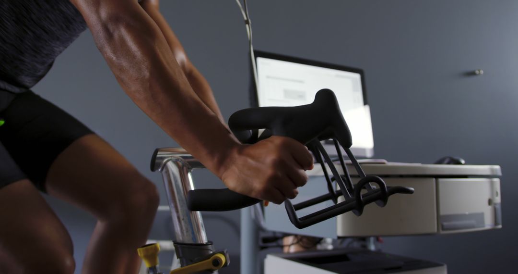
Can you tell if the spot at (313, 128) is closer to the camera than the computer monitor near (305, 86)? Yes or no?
Yes.
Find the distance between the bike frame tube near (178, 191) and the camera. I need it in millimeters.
775 millimeters from the camera.
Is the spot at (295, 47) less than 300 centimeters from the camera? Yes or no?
Yes.
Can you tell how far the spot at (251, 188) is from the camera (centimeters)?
About 58.1 centimeters.
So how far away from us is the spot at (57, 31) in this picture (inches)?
Looks like 37.4 inches.
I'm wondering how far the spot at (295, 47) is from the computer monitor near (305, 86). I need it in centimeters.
I'd say 61.0 centimeters.
